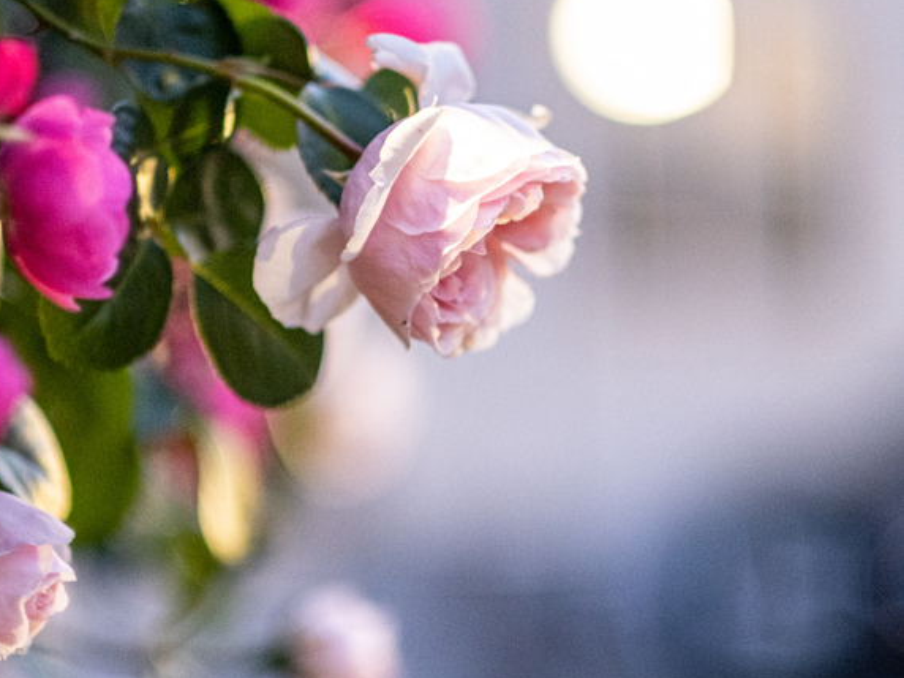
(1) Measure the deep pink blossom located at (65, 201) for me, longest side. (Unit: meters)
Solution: 0.047
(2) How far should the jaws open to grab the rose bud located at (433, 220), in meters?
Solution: 0.072
